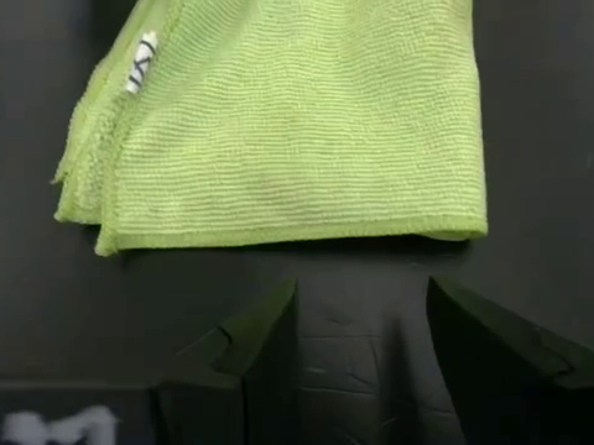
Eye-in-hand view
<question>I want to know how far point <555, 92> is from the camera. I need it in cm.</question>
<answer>16.9 centimeters.</answer>
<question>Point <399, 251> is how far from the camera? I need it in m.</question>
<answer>0.139 meters.</answer>
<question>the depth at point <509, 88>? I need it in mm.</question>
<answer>170 millimeters.</answer>
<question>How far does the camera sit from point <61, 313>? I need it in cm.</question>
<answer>13.5 centimeters.</answer>
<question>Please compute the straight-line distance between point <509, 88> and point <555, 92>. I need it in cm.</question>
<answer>2.1 centimeters.</answer>
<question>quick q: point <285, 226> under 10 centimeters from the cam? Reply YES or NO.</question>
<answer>NO.</answer>
